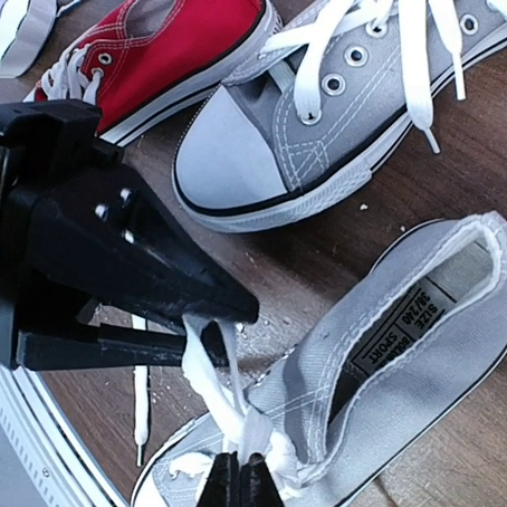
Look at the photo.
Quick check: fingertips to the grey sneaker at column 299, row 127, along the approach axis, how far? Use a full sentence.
Along the gripper's pointing direction, the grey sneaker at column 299, row 127 lies ahead of the fingertips by 9.1 cm.
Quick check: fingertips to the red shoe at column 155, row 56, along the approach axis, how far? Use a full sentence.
Along the gripper's pointing direction, the red shoe at column 155, row 56 lies ahead of the fingertips by 16.8 cm.
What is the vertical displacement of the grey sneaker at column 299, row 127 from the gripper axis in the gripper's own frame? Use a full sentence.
In the tool frame, the up-or-down offset from the tool line to the grey sneaker at column 299, row 127 is 8.0 cm up.
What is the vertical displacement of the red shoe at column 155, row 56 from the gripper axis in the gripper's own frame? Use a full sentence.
The gripper's vertical error to the red shoe at column 155, row 56, expressed in its own frame, is 12.1 cm up.
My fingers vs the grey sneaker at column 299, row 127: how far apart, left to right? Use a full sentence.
The sideways correction needed to align the end effector with the grey sneaker at column 299, row 127 is 2.4 cm right.
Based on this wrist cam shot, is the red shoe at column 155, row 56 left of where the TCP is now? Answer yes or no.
Yes.
